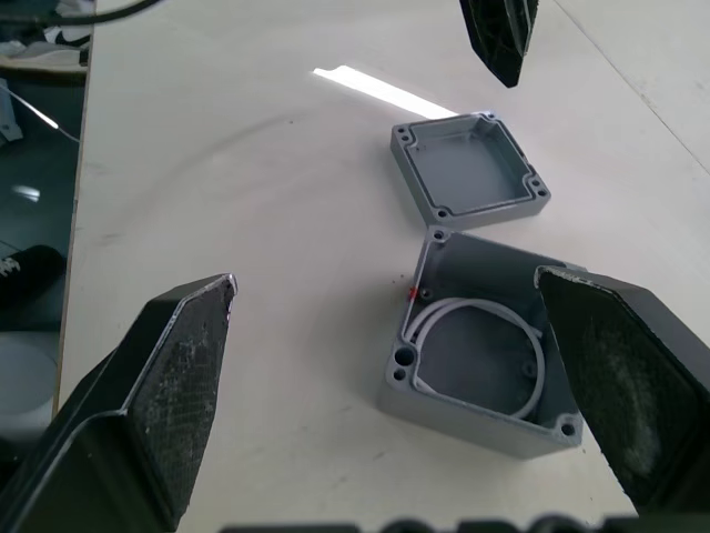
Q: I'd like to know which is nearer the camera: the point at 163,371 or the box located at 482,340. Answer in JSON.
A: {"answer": "point at 163,371"}
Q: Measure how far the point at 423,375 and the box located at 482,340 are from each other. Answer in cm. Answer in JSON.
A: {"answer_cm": 3.4}
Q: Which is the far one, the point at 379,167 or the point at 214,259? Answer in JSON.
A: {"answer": "point at 379,167"}
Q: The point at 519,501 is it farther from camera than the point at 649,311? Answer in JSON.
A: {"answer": true}
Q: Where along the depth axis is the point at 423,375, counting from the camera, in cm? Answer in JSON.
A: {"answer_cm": 19.8}
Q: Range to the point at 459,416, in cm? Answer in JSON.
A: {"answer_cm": 16.2}
